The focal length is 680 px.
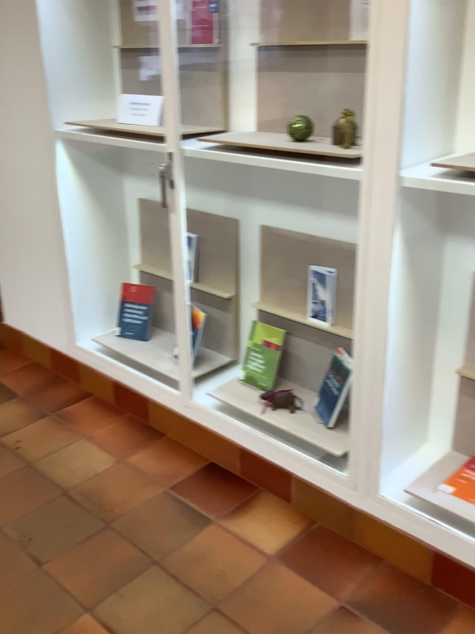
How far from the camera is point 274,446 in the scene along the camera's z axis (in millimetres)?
2374

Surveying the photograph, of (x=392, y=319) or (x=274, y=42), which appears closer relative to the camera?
(x=392, y=319)

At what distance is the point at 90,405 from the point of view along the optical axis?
9.57 ft

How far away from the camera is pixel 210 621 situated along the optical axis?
1.86 m

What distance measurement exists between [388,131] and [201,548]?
1.35 meters

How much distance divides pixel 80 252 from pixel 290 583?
171 centimetres

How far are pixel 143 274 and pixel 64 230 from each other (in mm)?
433

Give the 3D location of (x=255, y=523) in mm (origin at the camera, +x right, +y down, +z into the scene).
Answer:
(57, 668, 2235)

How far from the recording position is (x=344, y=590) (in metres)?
1.97

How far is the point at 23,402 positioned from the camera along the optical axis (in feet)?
9.70

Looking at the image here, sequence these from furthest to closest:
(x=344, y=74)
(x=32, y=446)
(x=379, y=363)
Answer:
(x=32, y=446), (x=344, y=74), (x=379, y=363)

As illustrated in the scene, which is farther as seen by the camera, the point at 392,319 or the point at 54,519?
the point at 54,519

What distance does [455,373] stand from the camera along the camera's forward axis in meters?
2.12

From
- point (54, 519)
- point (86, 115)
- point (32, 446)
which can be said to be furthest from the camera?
point (86, 115)

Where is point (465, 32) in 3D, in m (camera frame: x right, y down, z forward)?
(0.59, -0.74, 1.75)

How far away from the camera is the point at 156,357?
289cm

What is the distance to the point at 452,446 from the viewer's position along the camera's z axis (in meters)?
2.19

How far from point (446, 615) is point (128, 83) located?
7.20 feet

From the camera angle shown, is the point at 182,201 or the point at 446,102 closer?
the point at 446,102

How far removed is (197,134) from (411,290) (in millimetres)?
908

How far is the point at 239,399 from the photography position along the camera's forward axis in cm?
256

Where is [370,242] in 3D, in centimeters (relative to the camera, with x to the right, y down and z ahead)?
(35, -19, 178)

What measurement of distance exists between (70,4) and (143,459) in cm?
186
